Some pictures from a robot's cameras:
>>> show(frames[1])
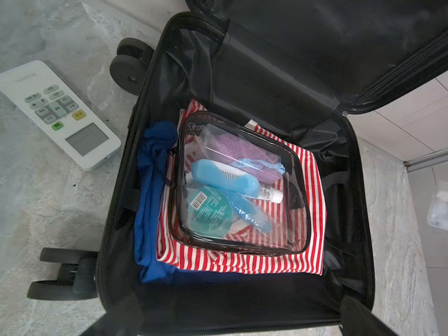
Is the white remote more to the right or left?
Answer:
Left
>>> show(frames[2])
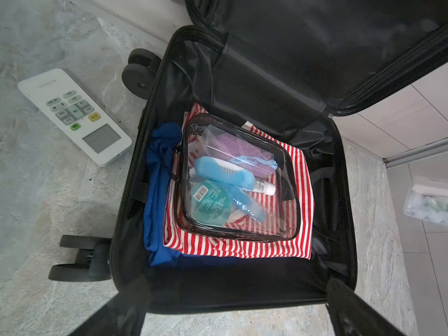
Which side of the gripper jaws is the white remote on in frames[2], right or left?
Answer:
Left
